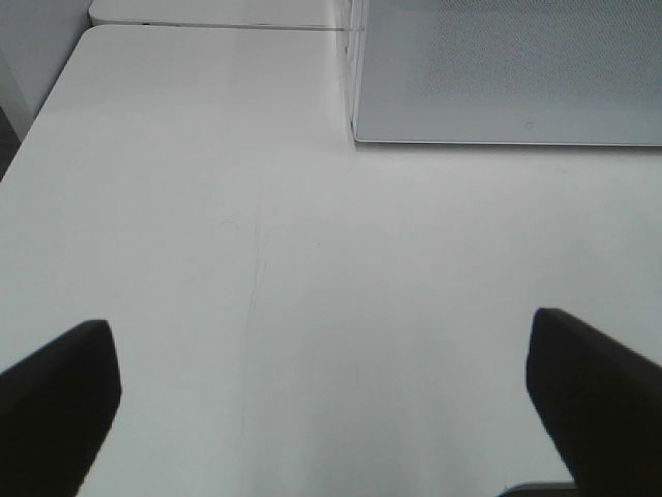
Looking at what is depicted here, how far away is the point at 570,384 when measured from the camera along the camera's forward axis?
105mm

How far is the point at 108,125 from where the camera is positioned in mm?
552

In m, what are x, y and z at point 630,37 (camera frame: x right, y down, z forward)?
(0.259, -0.161, 0.442)

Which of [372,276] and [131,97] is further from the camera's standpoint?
[131,97]

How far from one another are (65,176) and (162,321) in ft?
0.67

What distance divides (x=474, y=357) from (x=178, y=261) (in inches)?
9.92

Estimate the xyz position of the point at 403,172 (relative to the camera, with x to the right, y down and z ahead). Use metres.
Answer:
(0.075, -0.054, 0.512)

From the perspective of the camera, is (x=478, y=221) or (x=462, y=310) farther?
(x=478, y=221)

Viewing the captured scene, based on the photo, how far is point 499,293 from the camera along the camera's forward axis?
1.384 feet

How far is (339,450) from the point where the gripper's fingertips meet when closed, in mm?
246

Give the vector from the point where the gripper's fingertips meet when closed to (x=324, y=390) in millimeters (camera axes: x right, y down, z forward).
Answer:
(-3, 85, 243)

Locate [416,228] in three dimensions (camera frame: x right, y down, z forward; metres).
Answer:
(0.080, 0.002, 0.467)

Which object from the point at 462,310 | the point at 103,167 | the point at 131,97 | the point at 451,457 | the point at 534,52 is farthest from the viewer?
the point at 131,97

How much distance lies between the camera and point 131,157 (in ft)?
1.71

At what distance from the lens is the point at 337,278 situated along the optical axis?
1.406ft

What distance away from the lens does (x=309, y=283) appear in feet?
1.39

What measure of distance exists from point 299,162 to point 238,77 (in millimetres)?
169

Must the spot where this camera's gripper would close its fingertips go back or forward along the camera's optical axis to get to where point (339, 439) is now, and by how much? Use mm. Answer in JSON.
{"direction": "forward", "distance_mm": 222}

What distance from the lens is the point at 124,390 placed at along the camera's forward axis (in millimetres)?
360

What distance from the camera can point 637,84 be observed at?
0.48 metres

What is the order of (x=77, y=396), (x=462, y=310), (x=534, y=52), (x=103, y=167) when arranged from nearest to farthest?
(x=77, y=396) → (x=462, y=310) → (x=534, y=52) → (x=103, y=167)

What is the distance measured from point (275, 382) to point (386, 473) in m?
0.10

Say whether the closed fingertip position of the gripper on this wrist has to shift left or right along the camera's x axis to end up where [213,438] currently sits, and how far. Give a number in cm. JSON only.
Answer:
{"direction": "left", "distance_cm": 7.6}

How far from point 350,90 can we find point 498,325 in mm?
282

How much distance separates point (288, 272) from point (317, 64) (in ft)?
1.04

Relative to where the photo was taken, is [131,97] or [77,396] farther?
[131,97]

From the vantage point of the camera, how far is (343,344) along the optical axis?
15.29 inches
